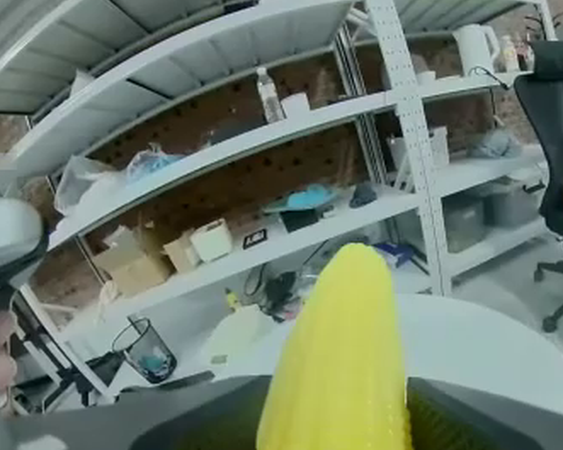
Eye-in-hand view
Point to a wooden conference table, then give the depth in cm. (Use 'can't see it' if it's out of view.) can't see it
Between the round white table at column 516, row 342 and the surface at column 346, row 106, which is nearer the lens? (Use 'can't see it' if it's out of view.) the round white table at column 516, row 342
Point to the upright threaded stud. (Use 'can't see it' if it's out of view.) can't see it
